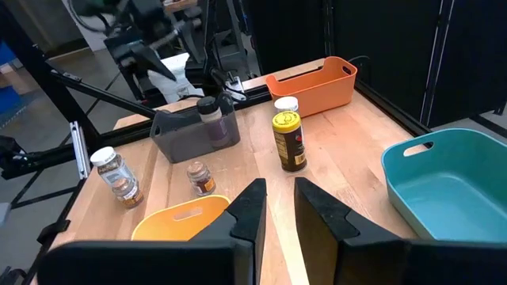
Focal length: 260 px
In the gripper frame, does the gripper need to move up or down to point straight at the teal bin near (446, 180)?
down
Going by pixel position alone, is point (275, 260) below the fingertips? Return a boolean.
True
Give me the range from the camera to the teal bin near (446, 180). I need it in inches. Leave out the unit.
15.1
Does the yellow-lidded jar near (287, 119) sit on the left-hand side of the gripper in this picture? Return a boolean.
False
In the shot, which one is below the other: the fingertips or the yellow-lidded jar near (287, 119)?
The fingertips
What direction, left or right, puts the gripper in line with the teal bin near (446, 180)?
right
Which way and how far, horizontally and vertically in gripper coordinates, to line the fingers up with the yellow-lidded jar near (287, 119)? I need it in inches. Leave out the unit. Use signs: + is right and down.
[1.7, 2.3]
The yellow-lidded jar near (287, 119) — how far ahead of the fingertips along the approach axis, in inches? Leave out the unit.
12.8
